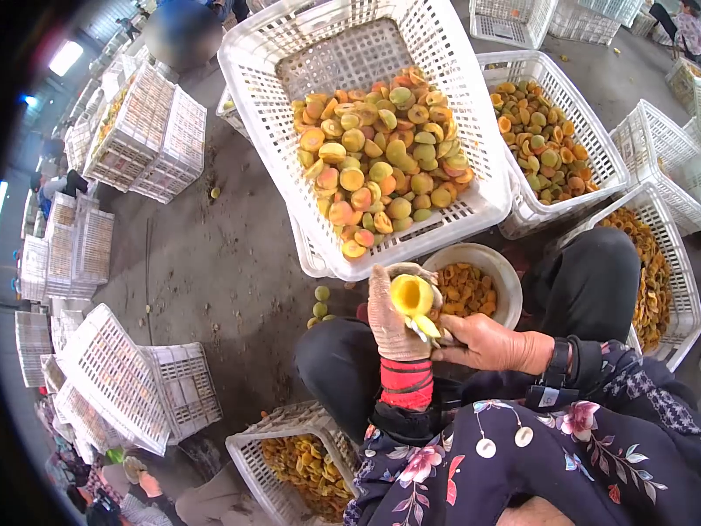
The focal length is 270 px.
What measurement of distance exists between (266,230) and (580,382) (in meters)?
0.991

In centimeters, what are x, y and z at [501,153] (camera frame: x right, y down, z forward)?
(24.5, -19.0, 37.3)

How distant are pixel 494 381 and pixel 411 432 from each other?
0.157 metres

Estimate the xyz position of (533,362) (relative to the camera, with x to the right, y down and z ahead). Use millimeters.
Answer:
(221, 125, 259)

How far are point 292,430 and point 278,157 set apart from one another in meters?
0.575

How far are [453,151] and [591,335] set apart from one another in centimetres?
43.5

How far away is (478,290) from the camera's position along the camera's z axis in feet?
2.303

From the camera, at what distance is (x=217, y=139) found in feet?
3.768

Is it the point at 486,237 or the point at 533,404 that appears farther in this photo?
the point at 486,237

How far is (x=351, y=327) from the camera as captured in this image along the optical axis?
1.201ft

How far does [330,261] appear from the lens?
19.24 inches

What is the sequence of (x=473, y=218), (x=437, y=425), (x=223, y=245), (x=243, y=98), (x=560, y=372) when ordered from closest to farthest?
(x=560, y=372) < (x=437, y=425) < (x=243, y=98) < (x=473, y=218) < (x=223, y=245)

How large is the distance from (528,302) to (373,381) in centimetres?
45.2

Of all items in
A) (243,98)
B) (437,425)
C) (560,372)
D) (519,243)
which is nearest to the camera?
(560,372)

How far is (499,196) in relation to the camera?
16.88 inches

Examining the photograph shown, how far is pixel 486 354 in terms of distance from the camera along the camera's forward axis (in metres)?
0.286

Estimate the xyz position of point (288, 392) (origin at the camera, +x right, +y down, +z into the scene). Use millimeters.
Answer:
(-241, 456, 873)

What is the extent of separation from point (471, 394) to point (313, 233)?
1.244 ft

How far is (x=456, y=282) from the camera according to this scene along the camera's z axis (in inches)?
28.15

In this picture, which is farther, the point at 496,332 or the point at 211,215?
the point at 211,215

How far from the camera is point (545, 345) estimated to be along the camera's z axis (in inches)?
10.38

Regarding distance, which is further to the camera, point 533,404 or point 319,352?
point 319,352

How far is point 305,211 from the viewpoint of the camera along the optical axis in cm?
46.0
